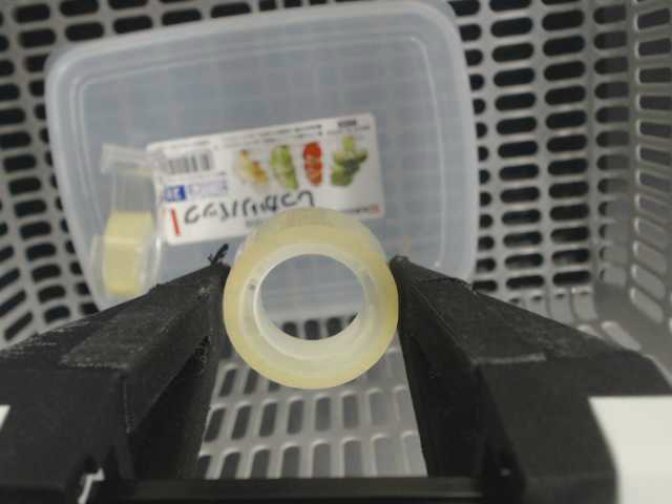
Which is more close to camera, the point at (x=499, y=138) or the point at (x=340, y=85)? point at (x=340, y=85)
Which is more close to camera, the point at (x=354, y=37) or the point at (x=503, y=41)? point at (x=354, y=37)
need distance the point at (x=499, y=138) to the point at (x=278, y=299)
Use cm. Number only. 16.8
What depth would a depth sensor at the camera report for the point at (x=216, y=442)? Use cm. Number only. 35.8
